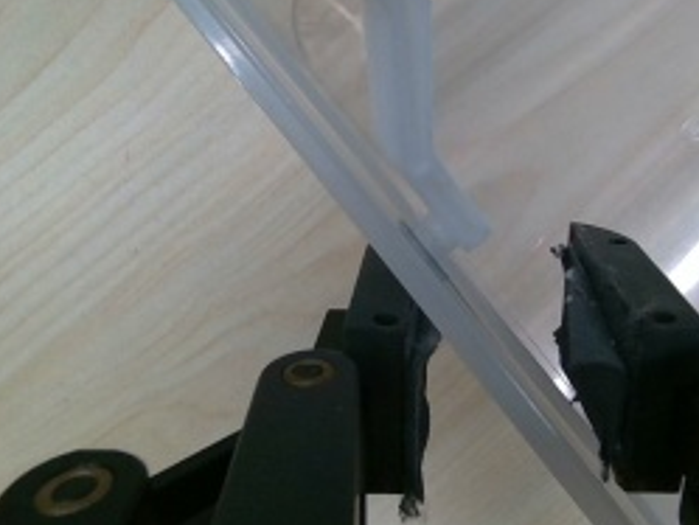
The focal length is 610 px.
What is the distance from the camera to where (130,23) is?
0.608 ft

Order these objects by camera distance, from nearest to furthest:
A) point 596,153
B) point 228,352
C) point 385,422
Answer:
point 385,422, point 596,153, point 228,352

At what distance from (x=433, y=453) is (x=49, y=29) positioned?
0.17 m

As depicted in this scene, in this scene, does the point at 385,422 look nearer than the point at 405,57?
Yes

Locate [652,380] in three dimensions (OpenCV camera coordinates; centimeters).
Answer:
(3.8, 1.5, 7.2)

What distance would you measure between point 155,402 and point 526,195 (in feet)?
0.40

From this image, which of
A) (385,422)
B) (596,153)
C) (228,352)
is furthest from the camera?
(228,352)

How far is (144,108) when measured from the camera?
0.607 feet

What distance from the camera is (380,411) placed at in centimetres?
8.0

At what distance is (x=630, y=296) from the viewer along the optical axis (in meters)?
0.08

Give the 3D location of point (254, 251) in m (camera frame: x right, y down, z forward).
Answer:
(-0.026, -0.003, 0.179)

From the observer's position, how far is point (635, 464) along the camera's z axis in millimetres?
75

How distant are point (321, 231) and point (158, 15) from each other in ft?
0.26

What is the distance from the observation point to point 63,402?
0.626 ft

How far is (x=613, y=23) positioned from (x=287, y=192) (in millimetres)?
103

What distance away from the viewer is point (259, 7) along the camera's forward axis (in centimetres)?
17.9

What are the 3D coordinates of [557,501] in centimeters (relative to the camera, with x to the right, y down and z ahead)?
(5.8, 6.7, 16.4)

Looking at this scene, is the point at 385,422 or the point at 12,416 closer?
the point at 385,422

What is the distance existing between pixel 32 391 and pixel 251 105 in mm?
104

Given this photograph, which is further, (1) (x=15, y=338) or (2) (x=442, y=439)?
(1) (x=15, y=338)

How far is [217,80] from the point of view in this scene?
18.1 cm

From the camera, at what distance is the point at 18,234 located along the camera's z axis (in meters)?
0.19

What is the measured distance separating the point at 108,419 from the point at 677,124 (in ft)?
0.60
